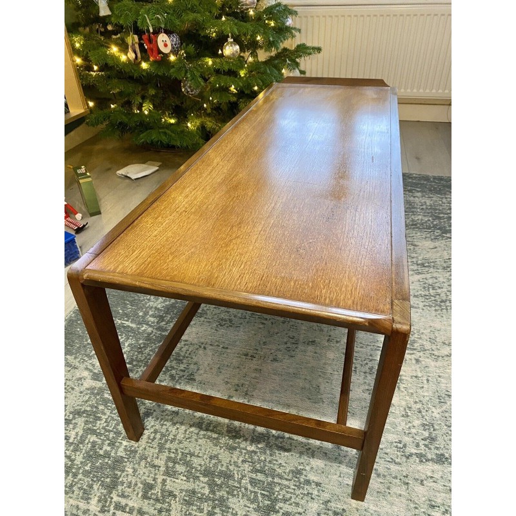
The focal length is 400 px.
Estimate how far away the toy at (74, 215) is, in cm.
181.8
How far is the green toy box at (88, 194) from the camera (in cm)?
190.4
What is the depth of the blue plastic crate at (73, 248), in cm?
162.1
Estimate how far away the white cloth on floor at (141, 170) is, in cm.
235.4
